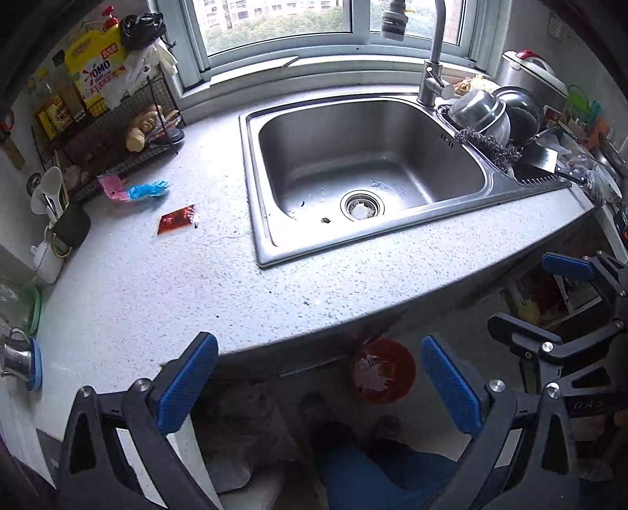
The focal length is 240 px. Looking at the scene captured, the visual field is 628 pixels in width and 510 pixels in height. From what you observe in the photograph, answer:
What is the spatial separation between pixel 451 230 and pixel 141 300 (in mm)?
416

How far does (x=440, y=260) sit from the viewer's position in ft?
0.827

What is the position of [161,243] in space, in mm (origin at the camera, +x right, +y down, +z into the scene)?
(-226, -27, 294)

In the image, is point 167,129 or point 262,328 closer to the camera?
point 262,328

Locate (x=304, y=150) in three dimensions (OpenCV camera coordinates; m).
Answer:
(-0.031, -0.275, 0.545)

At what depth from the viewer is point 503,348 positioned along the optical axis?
83.5 centimetres

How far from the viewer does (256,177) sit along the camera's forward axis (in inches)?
13.36

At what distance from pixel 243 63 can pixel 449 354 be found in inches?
27.51

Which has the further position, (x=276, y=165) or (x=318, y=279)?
(x=276, y=165)

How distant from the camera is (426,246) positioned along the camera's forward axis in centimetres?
26.1

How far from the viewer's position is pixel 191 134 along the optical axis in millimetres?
436

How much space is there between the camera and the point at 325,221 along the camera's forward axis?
52.8 cm

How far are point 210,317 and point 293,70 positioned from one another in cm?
56.7

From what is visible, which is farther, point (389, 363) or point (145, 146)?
point (389, 363)

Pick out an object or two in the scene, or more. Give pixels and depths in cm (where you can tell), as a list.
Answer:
- scourer (489,147): 34.1 cm
- pink wrapper (110,187)
- red bin (387,371): 77.7 cm
- blue wrapper (148,190): 32.1 cm
- red sauce packet (176,218): 31.0 cm
- steel sink (369,172): 59.1 cm

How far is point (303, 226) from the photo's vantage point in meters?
0.291

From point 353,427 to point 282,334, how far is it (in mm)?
798

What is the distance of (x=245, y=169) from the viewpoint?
34.5 cm
